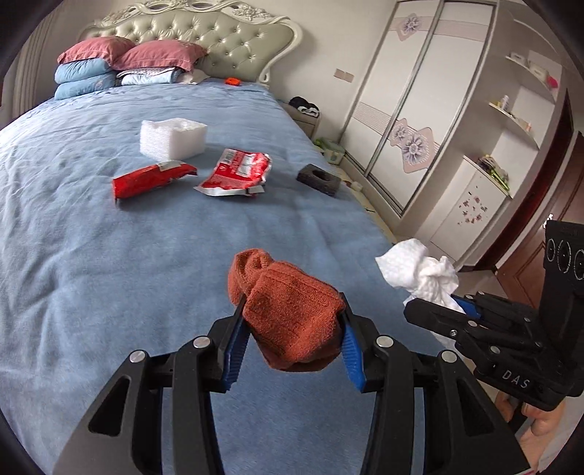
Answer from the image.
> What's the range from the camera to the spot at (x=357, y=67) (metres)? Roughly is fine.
Approx. 1.60 m.
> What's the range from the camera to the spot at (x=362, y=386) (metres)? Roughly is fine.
Approx. 0.06 m.
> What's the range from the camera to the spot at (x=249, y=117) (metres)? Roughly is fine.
Approx. 0.60 m.
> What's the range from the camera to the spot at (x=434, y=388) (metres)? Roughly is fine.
Approx. 0.06 m.
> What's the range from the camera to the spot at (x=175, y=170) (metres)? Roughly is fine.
Approx. 0.23 m.
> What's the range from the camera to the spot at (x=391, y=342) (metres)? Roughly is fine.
Approx. 0.08 m.
